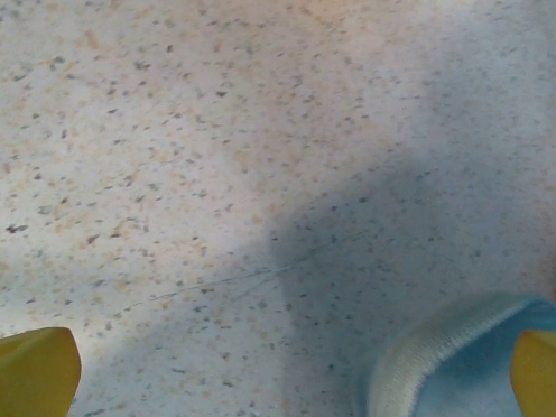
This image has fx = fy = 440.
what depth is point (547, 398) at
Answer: 8.2 centimeters.
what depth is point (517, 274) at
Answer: 28.7 centimeters.
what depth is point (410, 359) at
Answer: 15.6 centimeters.
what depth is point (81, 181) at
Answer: 17.1 centimeters.
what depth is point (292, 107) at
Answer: 21.1 centimeters.
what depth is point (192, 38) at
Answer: 18.9 centimeters.
